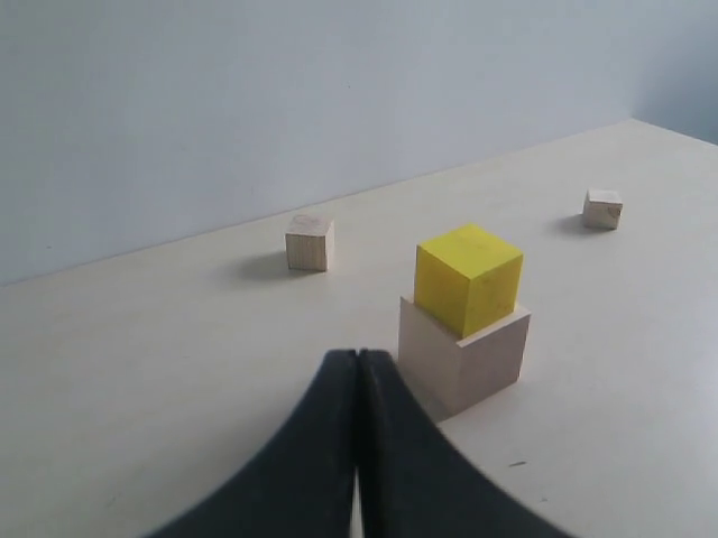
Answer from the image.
depth to pixel (194, 128) (cm): 67.7
closest between pixel (341, 269) and pixel (127, 432): pixel (127, 432)
pixel (241, 317) depth from viewpoint (cm): 59.5
farther from camera (pixel (166, 350) vs pixel (220, 281)): pixel (220, 281)
distance camera to pixel (295, 421) (cm): 8.6
